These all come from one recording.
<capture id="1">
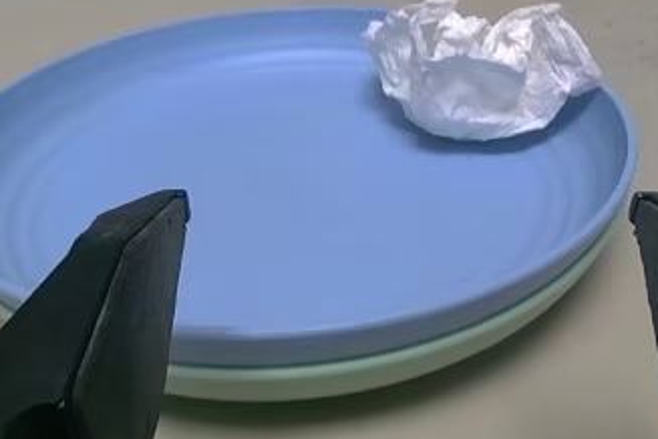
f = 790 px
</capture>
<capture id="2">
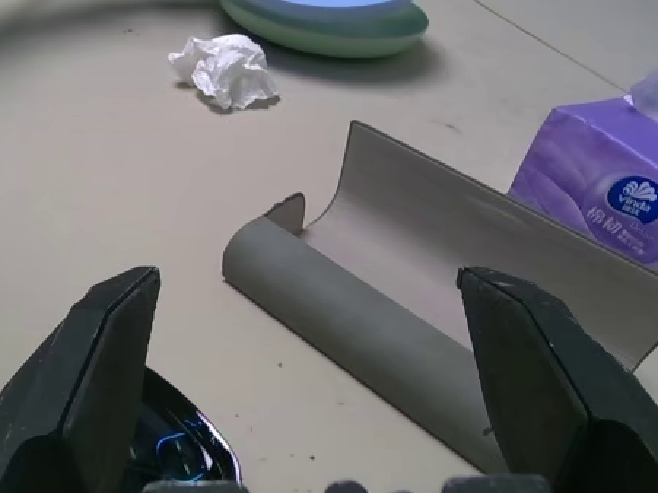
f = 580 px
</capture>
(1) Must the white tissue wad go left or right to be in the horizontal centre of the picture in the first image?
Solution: Left
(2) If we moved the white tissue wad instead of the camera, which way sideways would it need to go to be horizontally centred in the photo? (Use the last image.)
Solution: Right
